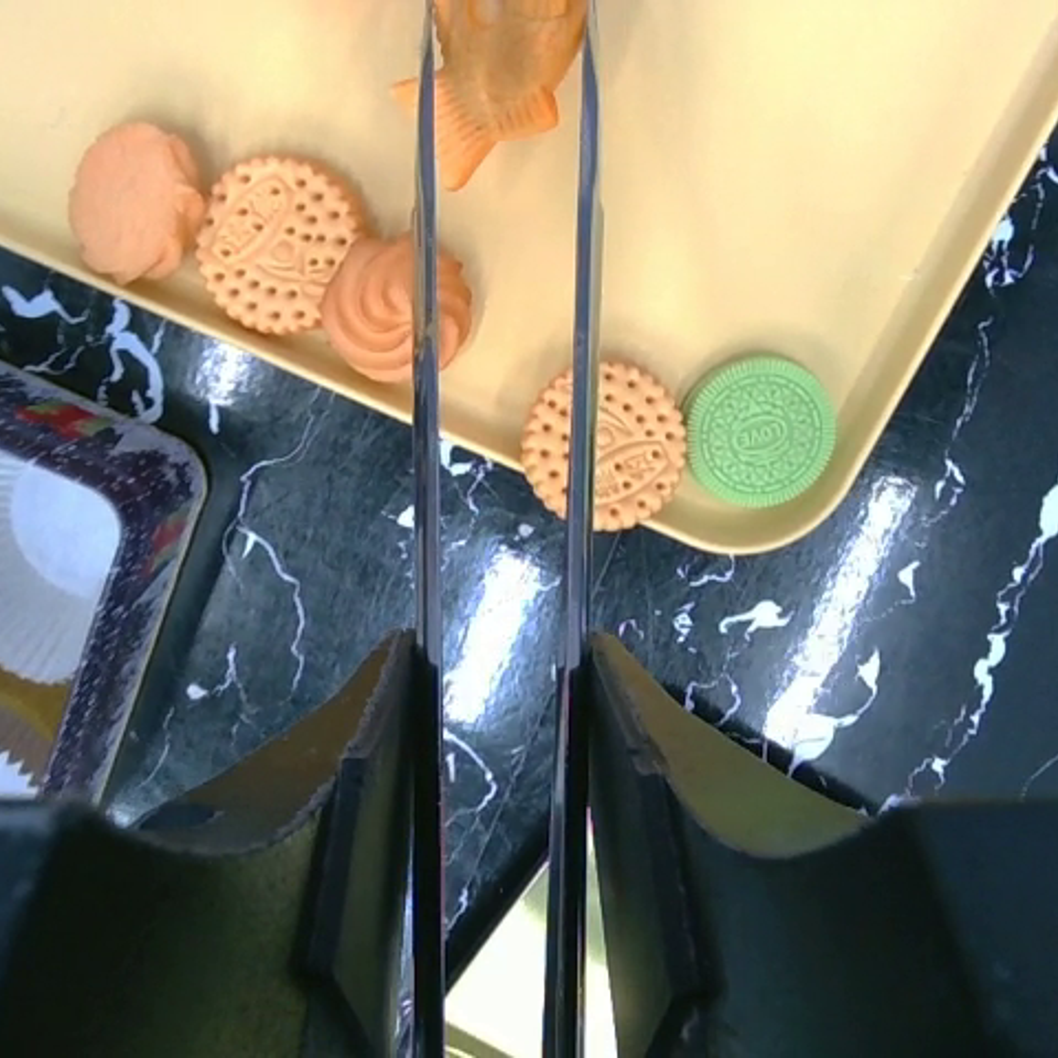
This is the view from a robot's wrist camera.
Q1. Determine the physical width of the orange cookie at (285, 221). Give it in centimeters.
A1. Around 3.6 cm.

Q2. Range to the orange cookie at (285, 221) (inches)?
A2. Around 9.2 in.

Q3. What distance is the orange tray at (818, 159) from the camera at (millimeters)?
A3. Around 237 mm.

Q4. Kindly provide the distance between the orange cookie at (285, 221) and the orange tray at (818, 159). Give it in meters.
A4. Around 0.147 m.

